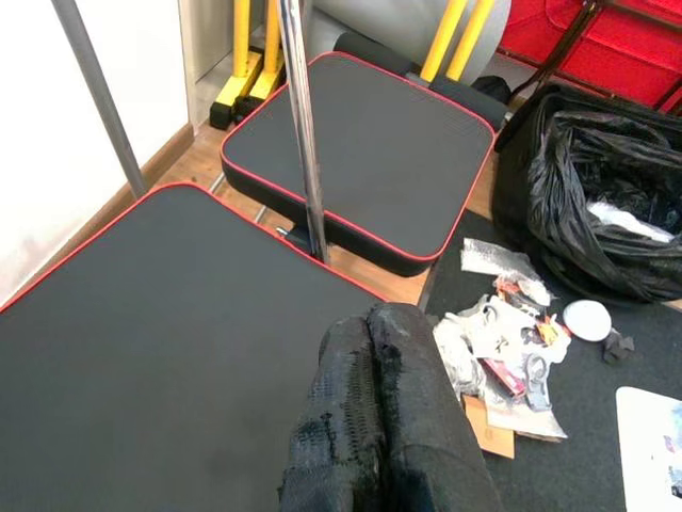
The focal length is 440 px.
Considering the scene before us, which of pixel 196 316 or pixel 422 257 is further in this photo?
pixel 422 257

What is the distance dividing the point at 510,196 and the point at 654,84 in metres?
0.66

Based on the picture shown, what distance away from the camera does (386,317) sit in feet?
0.28

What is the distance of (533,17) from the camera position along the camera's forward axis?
1.28 metres

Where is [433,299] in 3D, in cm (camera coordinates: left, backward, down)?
(-20.7, -102.6, 10.2)

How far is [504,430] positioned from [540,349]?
23.2 centimetres

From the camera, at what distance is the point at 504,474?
32.56 inches

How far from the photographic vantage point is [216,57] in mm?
1386

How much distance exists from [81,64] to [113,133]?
9.4 cm

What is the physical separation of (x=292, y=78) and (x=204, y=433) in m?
0.29

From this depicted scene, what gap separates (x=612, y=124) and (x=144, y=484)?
1.24 meters

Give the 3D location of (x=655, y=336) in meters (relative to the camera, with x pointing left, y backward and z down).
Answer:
(-0.804, -1.118, 0.208)

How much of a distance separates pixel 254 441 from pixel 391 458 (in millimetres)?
270

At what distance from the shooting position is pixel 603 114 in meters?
1.09

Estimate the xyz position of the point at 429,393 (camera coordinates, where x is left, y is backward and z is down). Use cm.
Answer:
(-1.3, -6.9, 2.2)

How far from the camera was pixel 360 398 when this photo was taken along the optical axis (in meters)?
0.07

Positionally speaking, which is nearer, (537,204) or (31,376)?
(31,376)

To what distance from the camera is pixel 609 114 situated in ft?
3.57

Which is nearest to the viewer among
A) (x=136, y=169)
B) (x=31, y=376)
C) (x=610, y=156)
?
(x=31, y=376)

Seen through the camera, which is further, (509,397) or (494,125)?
(509,397)

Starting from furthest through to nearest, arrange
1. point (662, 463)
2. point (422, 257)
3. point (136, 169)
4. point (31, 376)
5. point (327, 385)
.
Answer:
point (662, 463) → point (136, 169) → point (422, 257) → point (31, 376) → point (327, 385)

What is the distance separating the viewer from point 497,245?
3.810 ft

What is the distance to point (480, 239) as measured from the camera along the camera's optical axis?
1172 mm
